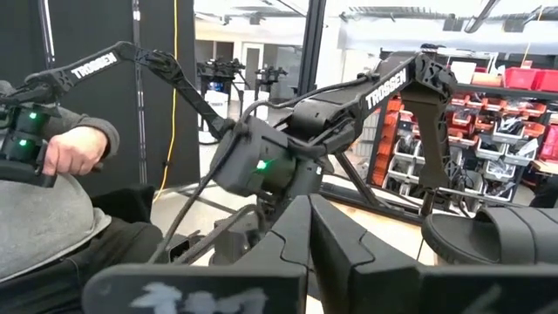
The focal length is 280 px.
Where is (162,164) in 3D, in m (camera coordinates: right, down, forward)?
(-1.001, 0.050, 2.389)

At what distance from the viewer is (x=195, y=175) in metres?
2.650

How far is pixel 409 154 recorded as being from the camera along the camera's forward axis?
2.116 meters

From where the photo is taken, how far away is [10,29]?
1.551m

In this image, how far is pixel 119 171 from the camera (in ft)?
7.148

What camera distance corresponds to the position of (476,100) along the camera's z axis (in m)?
1.881

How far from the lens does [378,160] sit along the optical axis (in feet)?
8.102

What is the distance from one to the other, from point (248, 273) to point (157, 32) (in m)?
2.454

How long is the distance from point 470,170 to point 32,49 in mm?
2912

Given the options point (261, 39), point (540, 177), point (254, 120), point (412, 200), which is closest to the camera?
point (254, 120)

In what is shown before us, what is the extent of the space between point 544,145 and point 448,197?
176.3cm

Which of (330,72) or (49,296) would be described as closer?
(49,296)

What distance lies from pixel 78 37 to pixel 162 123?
0.788 m

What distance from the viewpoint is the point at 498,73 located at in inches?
71.57

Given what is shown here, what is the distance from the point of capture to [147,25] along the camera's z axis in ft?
6.685

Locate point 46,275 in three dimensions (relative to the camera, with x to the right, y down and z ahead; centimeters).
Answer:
(-41.4, 20.7, 49.3)

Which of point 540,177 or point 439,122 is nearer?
point 439,122
